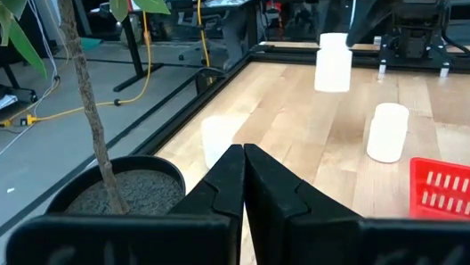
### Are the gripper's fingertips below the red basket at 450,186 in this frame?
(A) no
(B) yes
A

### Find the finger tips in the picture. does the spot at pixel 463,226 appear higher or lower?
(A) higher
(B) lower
B

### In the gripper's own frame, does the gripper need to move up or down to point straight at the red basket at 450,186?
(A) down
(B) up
A

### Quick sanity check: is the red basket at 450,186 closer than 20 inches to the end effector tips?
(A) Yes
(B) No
A

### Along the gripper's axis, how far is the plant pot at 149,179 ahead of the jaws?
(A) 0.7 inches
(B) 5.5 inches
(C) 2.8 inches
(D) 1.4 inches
B

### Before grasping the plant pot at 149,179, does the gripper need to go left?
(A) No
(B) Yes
B

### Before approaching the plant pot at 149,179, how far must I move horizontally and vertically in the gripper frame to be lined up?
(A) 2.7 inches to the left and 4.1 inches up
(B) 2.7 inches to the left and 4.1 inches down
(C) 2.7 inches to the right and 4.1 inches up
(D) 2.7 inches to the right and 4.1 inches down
B

